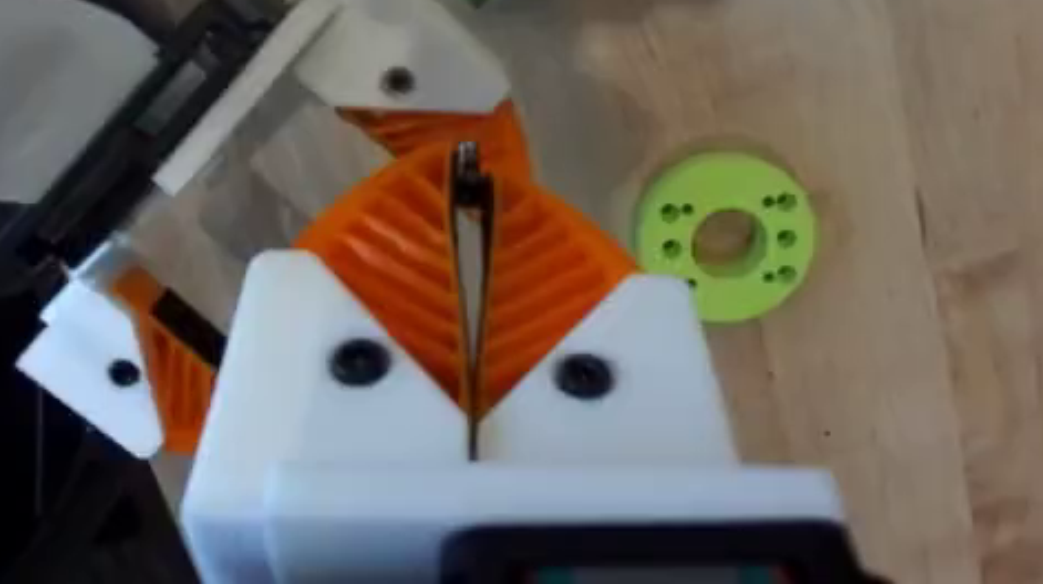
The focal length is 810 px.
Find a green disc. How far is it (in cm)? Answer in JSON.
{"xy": [714, 184], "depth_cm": 40.2}
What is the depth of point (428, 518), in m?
0.11
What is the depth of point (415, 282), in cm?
16.9
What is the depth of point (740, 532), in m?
0.10
